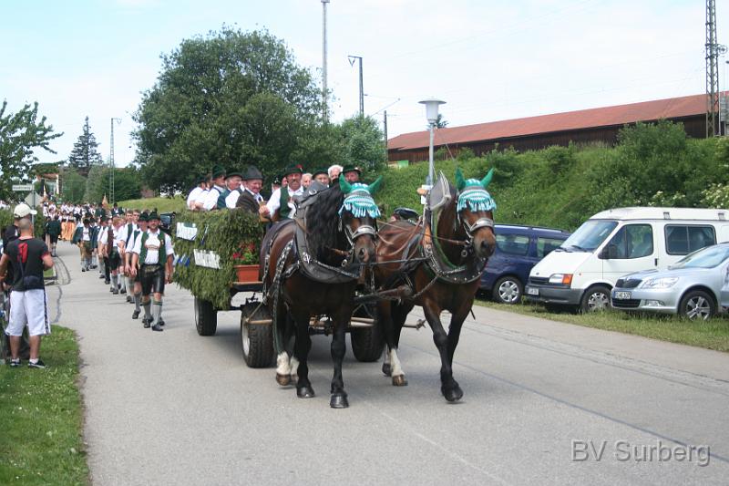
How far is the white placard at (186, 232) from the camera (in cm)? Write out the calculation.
Opposite edges: (175, 231), (197, 231)
Actual size ≈ 32.7 cm
Size in pixels = 197 - 175 = 22 px
Focal length ≈ 830 px
Depth = focal length * actual size / size in pixels = 830 * 32.7 / 22 = 1233.7 cm
